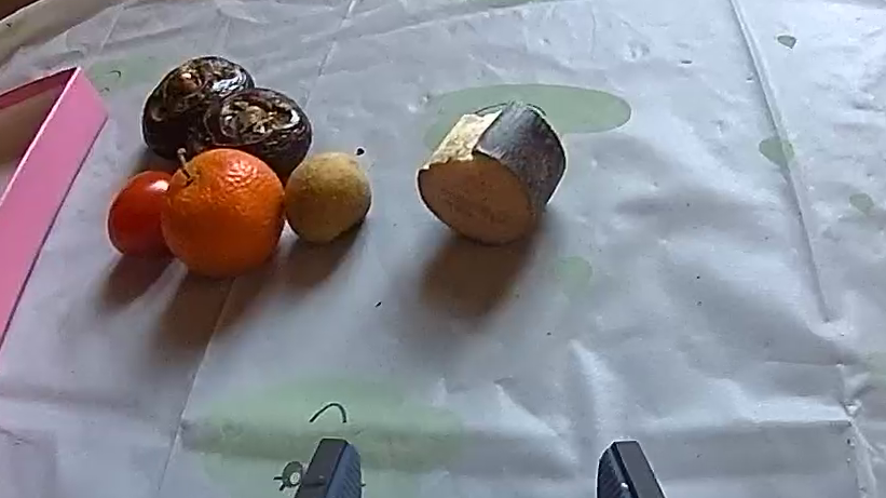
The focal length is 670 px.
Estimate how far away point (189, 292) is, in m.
0.197
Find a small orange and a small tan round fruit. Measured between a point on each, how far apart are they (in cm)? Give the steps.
Small orange: at (226, 198), depth ~ 17.7 cm
Small tan round fruit: at (328, 193), depth ~ 18.5 cm
Difference across the image ~ 2.8 cm
Depth difference = 18.5 - 17.7 = 0.8 cm
Total distance = sqrt(difference across the image**2 + depth difference**2) = sqrt(2.8**2 + 0.8**2) = 2.9 cm
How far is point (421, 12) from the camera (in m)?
0.270
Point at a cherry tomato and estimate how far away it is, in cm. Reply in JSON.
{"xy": [136, 213], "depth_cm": 19.9}
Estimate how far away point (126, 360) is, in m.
0.185
